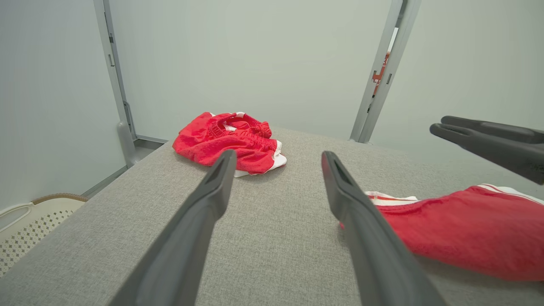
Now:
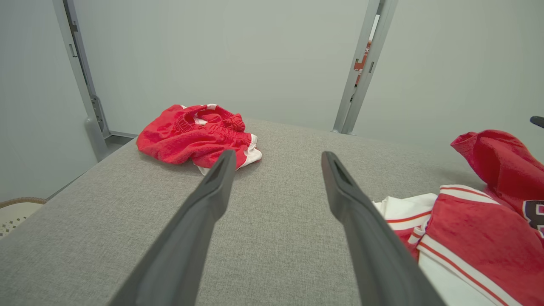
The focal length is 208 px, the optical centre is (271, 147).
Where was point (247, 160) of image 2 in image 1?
[274, 165]
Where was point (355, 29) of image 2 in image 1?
[373, 43]
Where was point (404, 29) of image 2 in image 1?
[423, 43]
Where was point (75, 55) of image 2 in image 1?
[112, 64]
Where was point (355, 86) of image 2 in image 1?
[373, 96]
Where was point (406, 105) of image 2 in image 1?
[424, 116]
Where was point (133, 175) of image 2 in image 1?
[171, 175]
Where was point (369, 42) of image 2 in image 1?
[387, 54]
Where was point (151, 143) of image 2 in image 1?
[186, 146]
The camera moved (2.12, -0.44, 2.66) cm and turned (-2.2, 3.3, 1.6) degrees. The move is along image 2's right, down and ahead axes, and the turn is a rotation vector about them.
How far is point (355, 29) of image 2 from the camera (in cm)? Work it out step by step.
Same point in image 1: (373, 43)
Lens distortion: small
With the camera's turn undone = (373, 43) rotated by (2.2, -3.3, -1.6) degrees = (357, 33)
Disparity in y = 33 − 29 = 4 px, too small to triangulate
Depth by eye ≈ 62.6 cm
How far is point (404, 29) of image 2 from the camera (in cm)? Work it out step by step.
Same point in image 1: (423, 43)
Lens distortion: small
With the camera's turn undone = (423, 43) rotated by (2.2, -3.3, -1.6) degrees = (405, 33)
Disparity in y = 33 − 29 = 4 px, too small to triangulate
Depth by eye ≈ 60.9 cm
